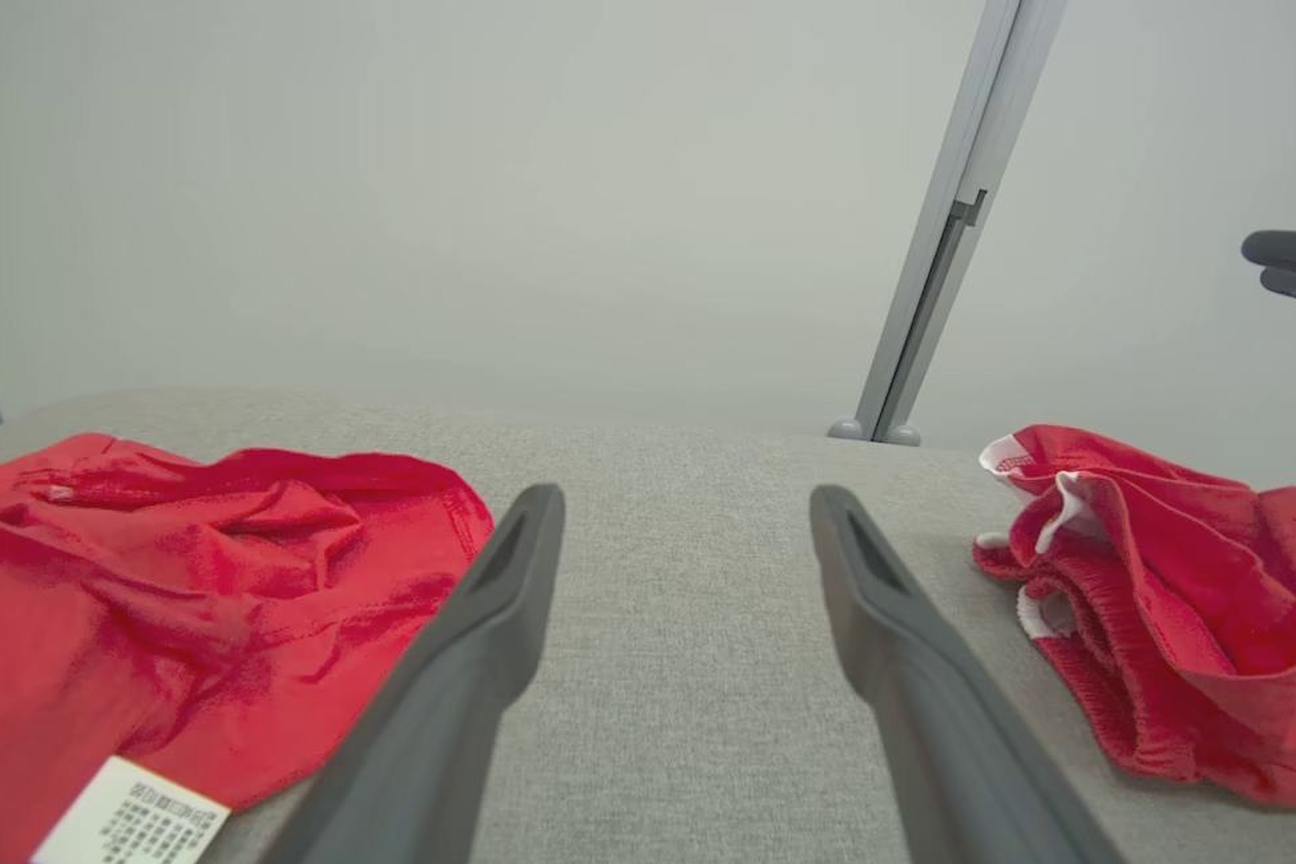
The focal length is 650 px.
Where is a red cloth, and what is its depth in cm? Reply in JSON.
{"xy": [1259, 673], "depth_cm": 20.6}
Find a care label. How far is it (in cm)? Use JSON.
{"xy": [130, 835], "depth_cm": 15.2}
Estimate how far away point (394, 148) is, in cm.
58.3
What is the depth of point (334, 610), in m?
0.218
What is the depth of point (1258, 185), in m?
0.646
